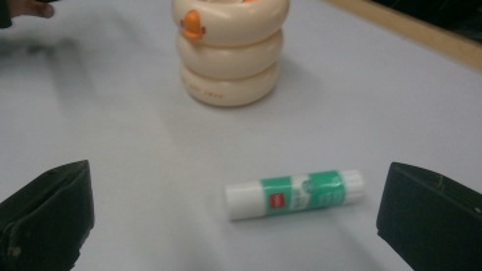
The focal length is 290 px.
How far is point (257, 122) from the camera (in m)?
0.277
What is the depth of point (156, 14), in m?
0.448
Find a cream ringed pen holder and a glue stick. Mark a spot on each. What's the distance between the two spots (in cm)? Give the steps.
Cream ringed pen holder: pixel (230, 36), depth ≈ 23.0 cm
Glue stick: pixel (292, 193), depth ≈ 19.7 cm
Gap across the image ≈ 12.6 cm
Depth gap = 23.0 − 19.7 = 3.3 cm
Distance = √(gap across the image² + depth gap²) = √(12.6² + 3.3²) = 13.0 cm
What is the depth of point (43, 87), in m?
0.336
